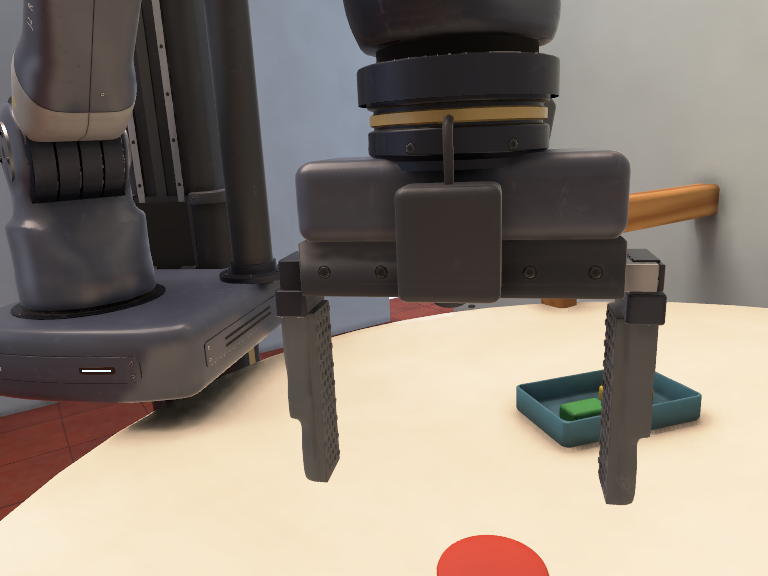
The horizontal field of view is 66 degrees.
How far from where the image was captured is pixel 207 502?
1.524ft

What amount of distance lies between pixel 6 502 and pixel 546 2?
2.182 m

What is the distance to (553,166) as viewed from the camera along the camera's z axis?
0.184 metres

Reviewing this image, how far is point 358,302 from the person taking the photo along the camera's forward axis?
3.318 meters

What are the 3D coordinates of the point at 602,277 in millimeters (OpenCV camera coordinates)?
(71, -3, 190)

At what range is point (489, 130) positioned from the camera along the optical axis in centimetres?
18.0

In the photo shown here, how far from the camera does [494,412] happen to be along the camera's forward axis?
1.939 ft

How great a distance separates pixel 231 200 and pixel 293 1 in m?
2.450

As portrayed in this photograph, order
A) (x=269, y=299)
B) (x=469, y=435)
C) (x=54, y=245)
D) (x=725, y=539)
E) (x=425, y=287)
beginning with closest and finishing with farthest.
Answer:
(x=425, y=287) < (x=725, y=539) < (x=469, y=435) < (x=54, y=245) < (x=269, y=299)

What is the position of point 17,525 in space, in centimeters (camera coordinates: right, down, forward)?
(-28.0, 18.1, 44.8)

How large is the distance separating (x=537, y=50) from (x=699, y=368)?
0.597 meters

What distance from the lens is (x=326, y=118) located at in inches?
118.58

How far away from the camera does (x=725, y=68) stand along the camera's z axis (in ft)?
3.524

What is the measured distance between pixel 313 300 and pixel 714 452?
1.403 feet

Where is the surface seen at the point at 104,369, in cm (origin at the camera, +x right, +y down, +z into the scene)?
(-27.2, 7.9, 57.0)

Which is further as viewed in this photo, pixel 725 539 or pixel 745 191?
pixel 745 191

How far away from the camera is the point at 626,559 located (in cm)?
38.0

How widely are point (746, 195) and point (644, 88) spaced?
0.303 m

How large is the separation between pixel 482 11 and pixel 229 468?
44.8 centimetres

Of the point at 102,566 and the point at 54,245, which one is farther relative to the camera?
the point at 54,245

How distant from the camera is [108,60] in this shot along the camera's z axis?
0.526m

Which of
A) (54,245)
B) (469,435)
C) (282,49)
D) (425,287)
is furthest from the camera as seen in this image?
(282,49)

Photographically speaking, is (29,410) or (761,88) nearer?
(761,88)
